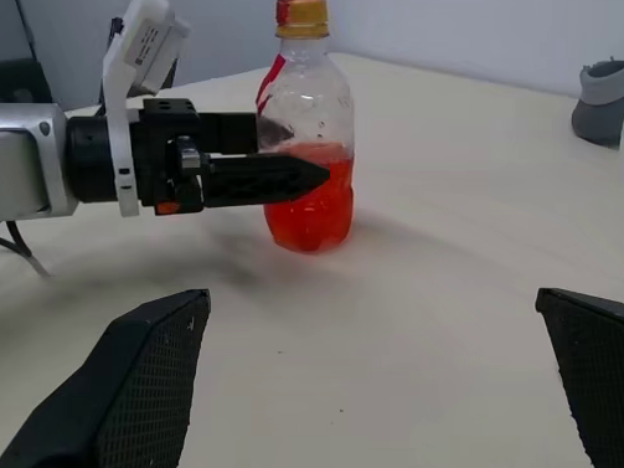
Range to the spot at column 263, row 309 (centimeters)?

I'd say 30.7 centimeters.

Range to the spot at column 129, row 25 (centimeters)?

I'd say 24.2 centimeters.

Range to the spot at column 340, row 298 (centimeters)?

I'd say 31.5 centimeters.

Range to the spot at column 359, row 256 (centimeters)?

I'd say 35.7 centimeters.

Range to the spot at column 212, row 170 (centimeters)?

I'd say 27.3 centimeters.

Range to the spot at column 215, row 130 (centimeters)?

I'd say 32.1 centimeters.

